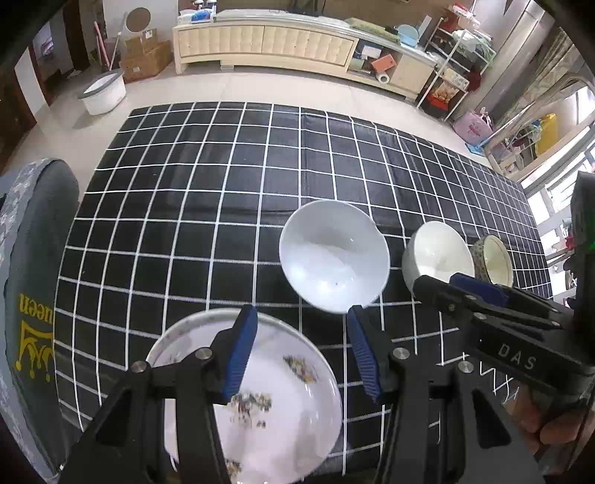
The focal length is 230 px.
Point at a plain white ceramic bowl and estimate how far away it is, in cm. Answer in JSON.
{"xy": [333, 252], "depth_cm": 26.1}
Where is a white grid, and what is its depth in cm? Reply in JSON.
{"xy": [215, 263], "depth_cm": 24.5}
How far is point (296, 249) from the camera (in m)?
0.235
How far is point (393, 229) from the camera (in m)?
0.307
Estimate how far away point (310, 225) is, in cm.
24.0
